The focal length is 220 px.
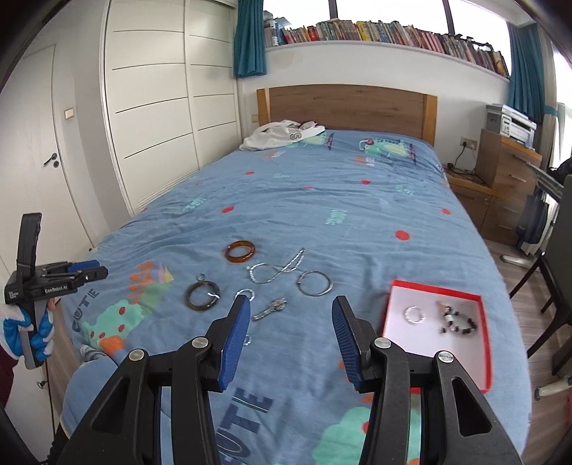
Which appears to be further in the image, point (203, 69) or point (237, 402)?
point (203, 69)

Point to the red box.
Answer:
(479, 361)

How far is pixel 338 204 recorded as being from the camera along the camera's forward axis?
28.13 inches

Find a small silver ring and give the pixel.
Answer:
[414, 315]

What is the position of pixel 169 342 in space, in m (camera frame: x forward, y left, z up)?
(0.343, 0.232, -0.187)

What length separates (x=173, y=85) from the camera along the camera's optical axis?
1106mm

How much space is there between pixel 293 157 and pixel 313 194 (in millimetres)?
543

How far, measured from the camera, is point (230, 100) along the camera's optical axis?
176.8 cm

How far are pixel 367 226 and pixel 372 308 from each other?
28.7 cm

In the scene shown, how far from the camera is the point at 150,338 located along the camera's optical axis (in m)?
0.346

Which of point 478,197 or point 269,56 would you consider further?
point 269,56

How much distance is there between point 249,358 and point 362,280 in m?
0.268

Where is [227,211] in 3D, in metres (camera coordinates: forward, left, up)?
(0.711, 0.214, 0.109)

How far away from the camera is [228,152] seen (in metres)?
1.956

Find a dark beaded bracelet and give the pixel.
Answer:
(455,322)

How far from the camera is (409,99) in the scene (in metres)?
1.274

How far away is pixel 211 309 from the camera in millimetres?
404

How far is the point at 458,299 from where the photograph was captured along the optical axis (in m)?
0.337

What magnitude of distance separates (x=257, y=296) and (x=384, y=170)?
36.41 inches

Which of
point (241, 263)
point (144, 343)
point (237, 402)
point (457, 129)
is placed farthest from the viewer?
point (457, 129)
